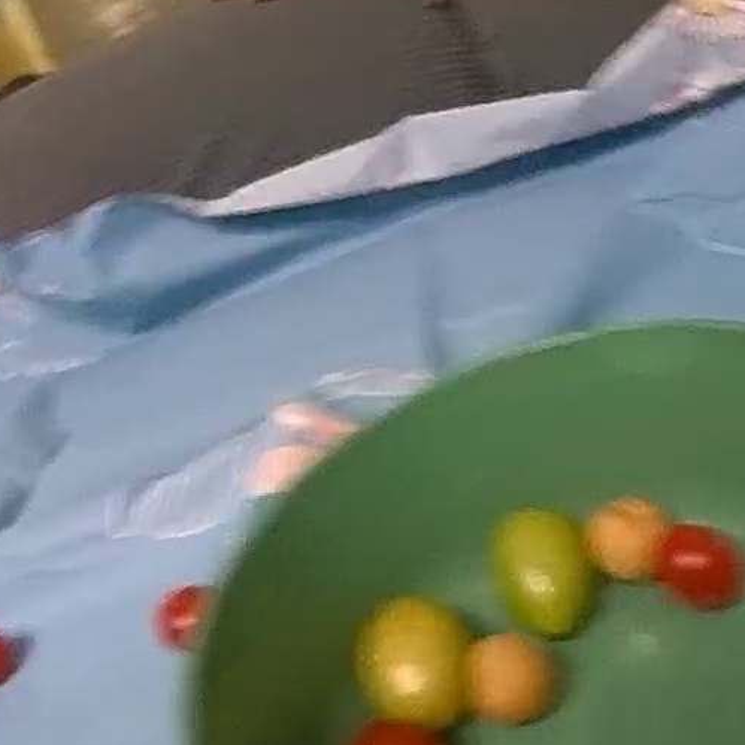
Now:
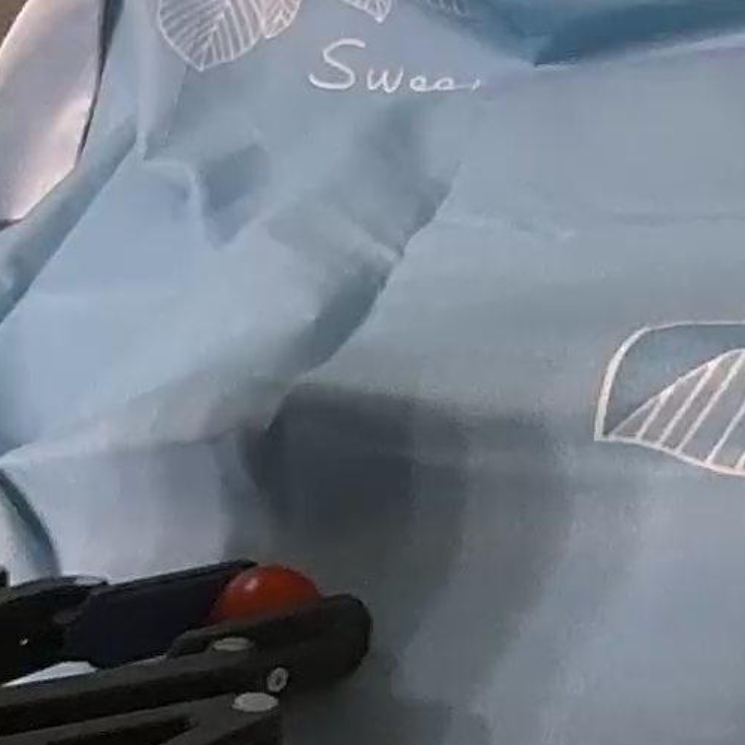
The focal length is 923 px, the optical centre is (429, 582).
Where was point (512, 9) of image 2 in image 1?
[105, 305]
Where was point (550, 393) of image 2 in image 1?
[92, 522]
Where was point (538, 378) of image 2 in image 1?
[87, 517]
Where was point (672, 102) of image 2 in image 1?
[197, 347]
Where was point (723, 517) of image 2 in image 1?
[172, 557]
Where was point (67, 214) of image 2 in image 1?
out of view
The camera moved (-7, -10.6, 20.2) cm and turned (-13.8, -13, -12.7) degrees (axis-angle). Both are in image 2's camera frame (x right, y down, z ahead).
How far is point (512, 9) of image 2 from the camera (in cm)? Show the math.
Same point in image 1: (105, 305)
Lens distortion: too large to triangulate
Depth by eye: about 36.2 cm
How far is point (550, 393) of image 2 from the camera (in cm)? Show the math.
Same point in image 1: (92, 522)
Lens distortion: too large to triangulate
Depth by eye: about 20.4 cm
